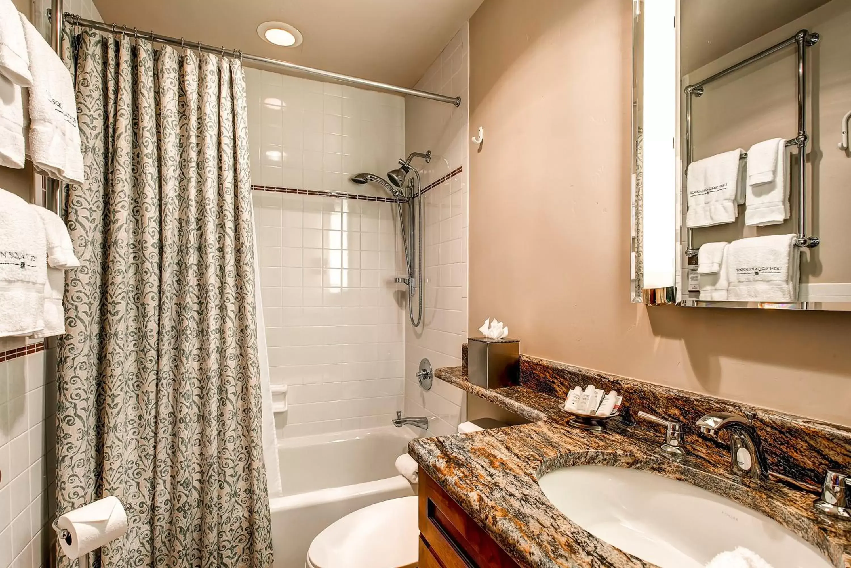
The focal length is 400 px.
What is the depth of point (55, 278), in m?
1.07
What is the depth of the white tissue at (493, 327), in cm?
150.2
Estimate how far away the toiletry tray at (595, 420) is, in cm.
99.2
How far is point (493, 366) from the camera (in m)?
1.42
